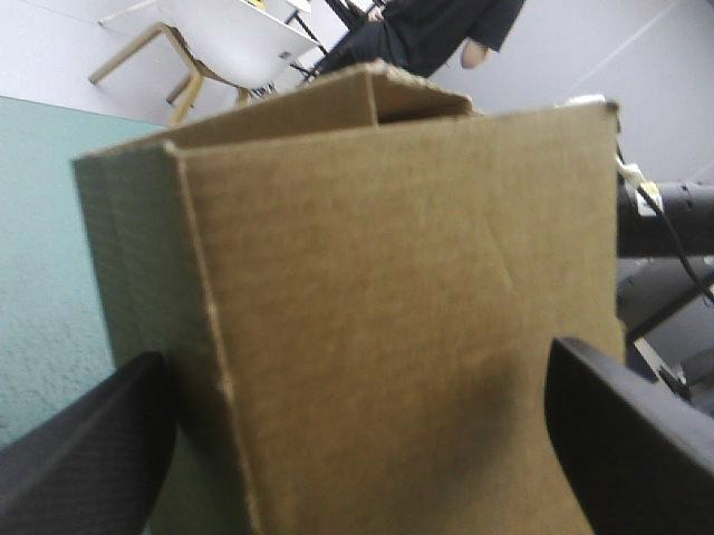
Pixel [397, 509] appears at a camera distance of 4.5 inches.
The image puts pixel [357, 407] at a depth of 4.2 inches.
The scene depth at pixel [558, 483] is 5.6 inches.
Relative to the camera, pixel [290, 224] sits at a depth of 3.7 inches.
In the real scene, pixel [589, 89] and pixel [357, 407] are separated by 124.1 inches, point to point.
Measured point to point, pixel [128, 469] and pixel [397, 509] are 2.1 inches apart.
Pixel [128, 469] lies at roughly 3.9 inches from the camera.
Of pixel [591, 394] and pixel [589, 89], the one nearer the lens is pixel [591, 394].
